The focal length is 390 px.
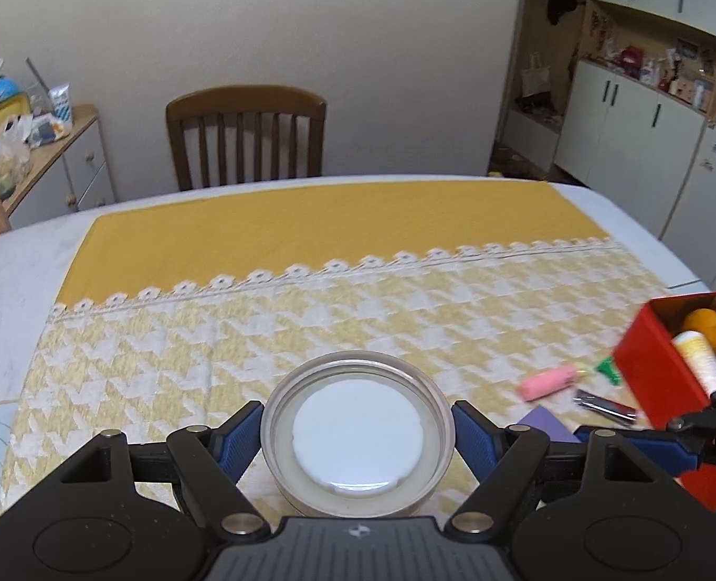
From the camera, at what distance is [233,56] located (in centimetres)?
89.0

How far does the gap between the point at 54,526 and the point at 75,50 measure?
1184 millimetres

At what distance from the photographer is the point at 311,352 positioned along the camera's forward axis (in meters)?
0.286

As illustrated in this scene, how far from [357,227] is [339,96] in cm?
81.6

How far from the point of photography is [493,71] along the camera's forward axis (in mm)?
1126

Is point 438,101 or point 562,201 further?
point 438,101

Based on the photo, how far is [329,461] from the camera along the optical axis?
4.98 inches

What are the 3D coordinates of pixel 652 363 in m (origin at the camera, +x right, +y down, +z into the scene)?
(0.236, 0.054, 0.246)

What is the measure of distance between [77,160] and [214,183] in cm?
44.0

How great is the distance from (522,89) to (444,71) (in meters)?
2.037

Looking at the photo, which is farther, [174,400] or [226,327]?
[226,327]

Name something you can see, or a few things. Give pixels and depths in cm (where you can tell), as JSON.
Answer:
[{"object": "yellow tablecloth", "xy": [308, 236], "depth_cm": 40.3}, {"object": "wooden chair", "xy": [246, 138], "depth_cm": 101.7}, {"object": "round metal-rimmed lid", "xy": [360, 440], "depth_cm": 13.3}, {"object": "metal clipper", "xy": [603, 405], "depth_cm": 25.3}, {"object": "purple block", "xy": [543, 418]}]

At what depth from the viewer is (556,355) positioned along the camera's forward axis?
29.8 centimetres

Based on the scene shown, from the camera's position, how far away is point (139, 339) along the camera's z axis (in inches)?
11.08

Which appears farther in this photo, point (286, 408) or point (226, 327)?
point (226, 327)

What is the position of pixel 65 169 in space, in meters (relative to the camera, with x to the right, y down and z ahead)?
(-0.621, -0.270, 0.638)

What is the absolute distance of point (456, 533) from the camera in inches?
2.13

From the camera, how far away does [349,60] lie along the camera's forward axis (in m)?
0.995
